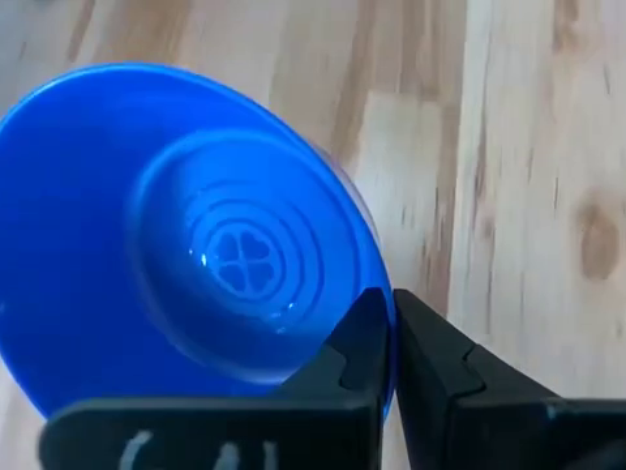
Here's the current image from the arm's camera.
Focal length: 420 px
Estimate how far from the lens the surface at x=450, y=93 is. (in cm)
17.7 centimeters.

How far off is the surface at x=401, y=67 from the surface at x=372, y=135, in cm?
3.5 centimeters.

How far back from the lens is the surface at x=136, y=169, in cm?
12.7 centimeters.

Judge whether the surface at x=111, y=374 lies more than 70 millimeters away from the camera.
Yes.

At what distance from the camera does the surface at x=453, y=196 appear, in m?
0.167 meters.

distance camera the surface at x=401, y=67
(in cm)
18.1 centimeters.

